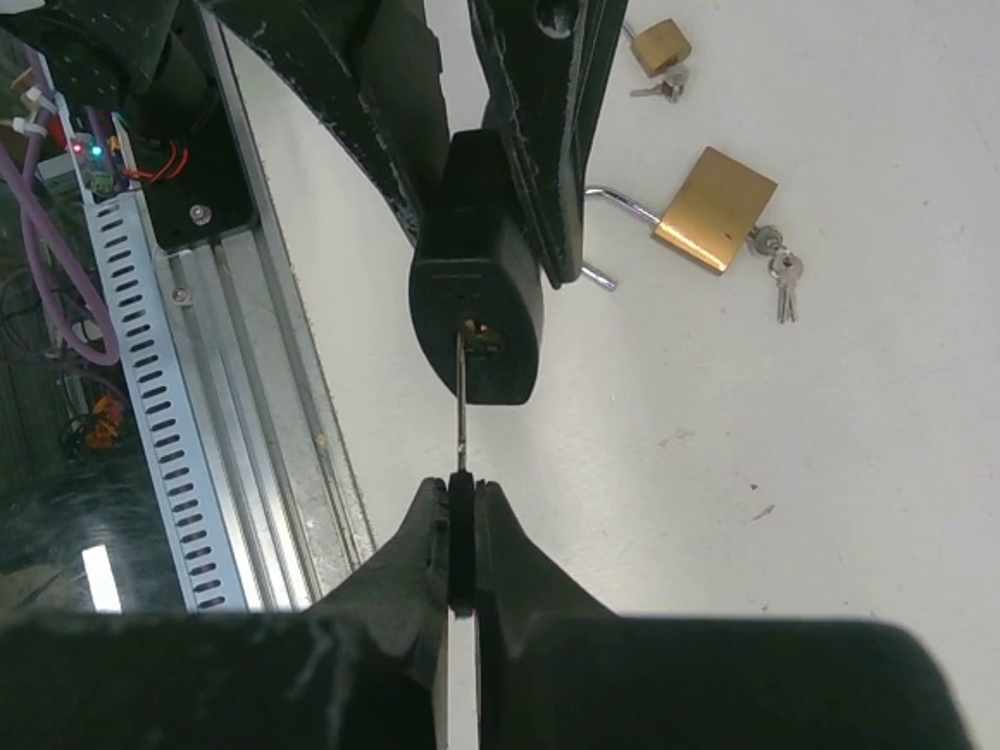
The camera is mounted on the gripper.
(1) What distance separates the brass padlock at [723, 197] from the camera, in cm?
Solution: 41.1
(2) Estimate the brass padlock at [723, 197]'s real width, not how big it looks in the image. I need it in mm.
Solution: 48
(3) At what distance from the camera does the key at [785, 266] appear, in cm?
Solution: 41.7
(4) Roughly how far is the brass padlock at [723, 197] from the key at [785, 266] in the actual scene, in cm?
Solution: 5.8
